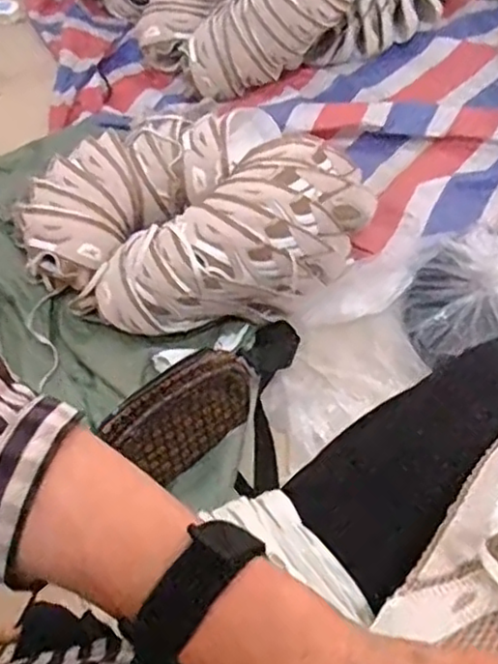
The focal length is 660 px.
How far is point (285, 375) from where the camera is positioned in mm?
931

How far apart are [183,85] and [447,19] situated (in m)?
0.602

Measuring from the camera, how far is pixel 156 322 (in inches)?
36.08

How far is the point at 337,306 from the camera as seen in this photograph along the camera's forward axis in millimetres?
951

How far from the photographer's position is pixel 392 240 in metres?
1.071

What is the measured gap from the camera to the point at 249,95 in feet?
4.158

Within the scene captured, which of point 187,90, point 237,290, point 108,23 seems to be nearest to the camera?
point 237,290

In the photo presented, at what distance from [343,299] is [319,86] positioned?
0.579 m

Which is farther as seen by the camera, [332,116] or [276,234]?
[332,116]

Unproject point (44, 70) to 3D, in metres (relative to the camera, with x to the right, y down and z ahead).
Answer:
(-0.474, -0.608, 1.459)

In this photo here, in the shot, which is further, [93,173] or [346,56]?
[346,56]

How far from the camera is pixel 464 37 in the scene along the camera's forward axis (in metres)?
1.367

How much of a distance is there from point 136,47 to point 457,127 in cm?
72.6

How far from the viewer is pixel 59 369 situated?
92.7cm

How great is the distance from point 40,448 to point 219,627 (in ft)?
0.324

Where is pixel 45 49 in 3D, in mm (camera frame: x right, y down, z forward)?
(-466, -648, 1440)

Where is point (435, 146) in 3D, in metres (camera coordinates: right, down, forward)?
(0.341, -0.341, 1.193)

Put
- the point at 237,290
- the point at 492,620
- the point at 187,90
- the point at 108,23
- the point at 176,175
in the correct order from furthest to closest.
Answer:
the point at 108,23 → the point at 187,90 → the point at 176,175 → the point at 237,290 → the point at 492,620

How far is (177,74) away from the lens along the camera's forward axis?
1.316 m

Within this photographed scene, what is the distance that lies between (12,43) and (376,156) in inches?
35.25

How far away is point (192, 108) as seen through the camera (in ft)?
3.733

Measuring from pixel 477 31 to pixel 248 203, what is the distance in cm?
85.5

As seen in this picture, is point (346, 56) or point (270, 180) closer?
point (270, 180)
